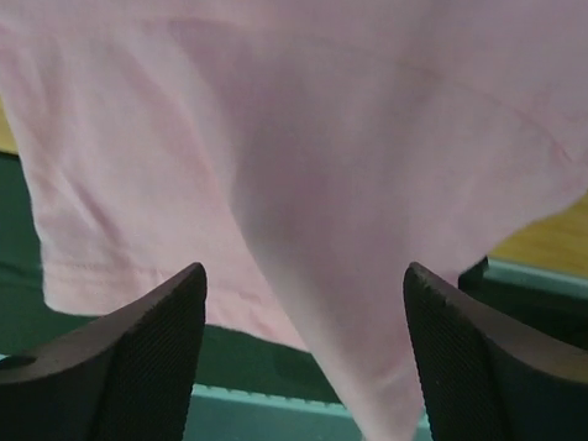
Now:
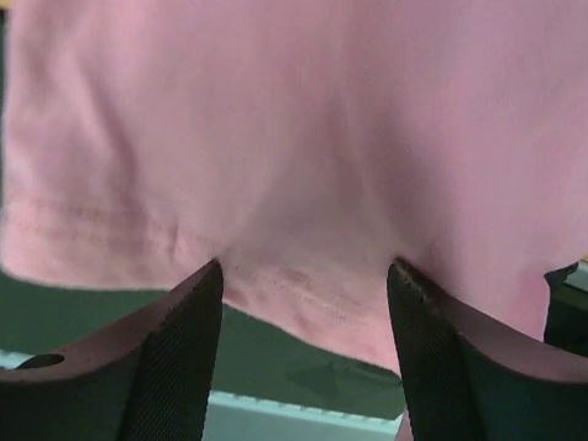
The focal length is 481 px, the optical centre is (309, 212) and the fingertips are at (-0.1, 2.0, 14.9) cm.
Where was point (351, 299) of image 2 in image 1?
[292, 308]
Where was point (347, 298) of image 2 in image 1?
[288, 307]
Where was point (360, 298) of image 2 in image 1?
[298, 306]
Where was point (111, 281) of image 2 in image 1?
[114, 308]
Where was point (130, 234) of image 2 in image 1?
[122, 276]
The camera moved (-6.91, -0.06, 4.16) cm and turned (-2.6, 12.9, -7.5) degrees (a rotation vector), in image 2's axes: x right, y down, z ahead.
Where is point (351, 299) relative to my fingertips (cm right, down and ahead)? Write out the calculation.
In image 1: (292, 308)
Lens distortion: small
With the camera's turn undone = (292, 308) rotated by (2.6, -12.9, 7.5) degrees = (170, 278)
Shift in x = 170 − 351 = -181 px
Pixels from centre = 170 − 309 = -139 px
Depth = (focal length × move right − pixels from centre × move ahead) / shift = (481 × (-6.91) − (-139) × 4.16) / (-181) = (-3323.71 − (-578.24)) / (-181) = -2745.47 / (-181) = 15.2 cm
Right of the camera = (x − centre x) × depth / focal length = (351 − 309) × 15.2 / 481 = 1.3 cm
Down from the camera = (y − centre y) × depth / focal length = (299 − 212) × 15.2 / 481 = 2.7 cm
From the fingertips = (right, down, depth) − fingertips = (1.3, 2.7, 15.2) − (-0.1, 2.0, 14.9) = (1.4, 0.7, 0.3) cm
Between the fingers? yes
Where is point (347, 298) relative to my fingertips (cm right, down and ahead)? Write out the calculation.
In image 1: (288, 307)
Lens distortion: small
With the camera's turn undone = (288, 307) rotated by (2.6, -12.9, 7.5) degrees = (166, 277)
Shift in x = 166 − 347 = -181 px
Pixels from centre = 166 − 309 = -143 px
Depth = (focal length × move right − pixels from centre × move ahead) / shift = (481 × (-6.91) − (-143) × 4.16) / (-181) = (-3323.71 − (-594.88)) / (-181) = -2728.83 / (-181) = 15.1 cm
Right of the camera = (x − centre x) × depth / focal length = (347 − 309) × 15.1 / 481 = 1.2 cm
Down from the camera = (y − centre y) × depth / focal length = (298 − 212) × 15.1 / 481 = 2.7 cm
From the fingertips = (right, down, depth) − fingertips = (1.2, 2.7, 15.1) − (-0.1, 2.0, 14.9) = (1.3, 0.7, 0.2) cm
Between the fingers? yes
